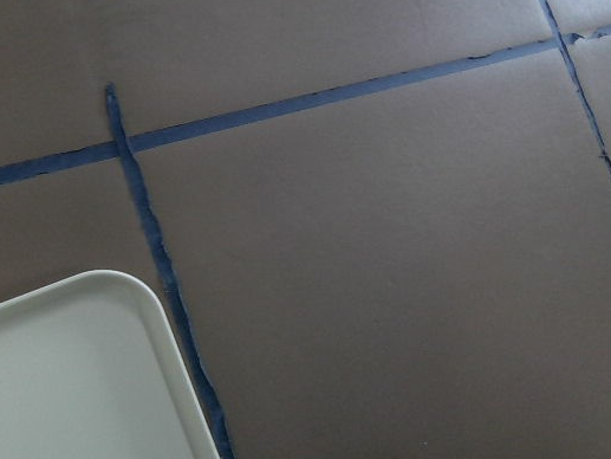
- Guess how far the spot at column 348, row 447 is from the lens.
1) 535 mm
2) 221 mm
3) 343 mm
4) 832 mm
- 3)
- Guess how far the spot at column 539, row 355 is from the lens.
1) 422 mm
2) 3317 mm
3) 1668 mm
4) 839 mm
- 1)
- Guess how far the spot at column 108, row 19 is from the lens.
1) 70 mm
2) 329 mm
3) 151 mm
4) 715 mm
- 2)
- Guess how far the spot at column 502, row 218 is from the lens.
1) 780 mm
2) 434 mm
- 2)
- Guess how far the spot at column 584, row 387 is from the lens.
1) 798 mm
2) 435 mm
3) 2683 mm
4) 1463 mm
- 2)
